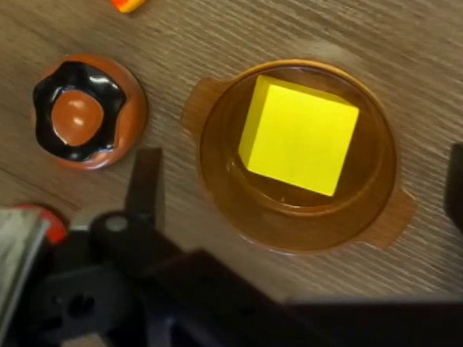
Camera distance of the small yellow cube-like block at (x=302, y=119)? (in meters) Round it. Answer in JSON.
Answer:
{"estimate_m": 0.25}
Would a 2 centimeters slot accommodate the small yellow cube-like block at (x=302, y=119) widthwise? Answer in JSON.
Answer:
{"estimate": false}
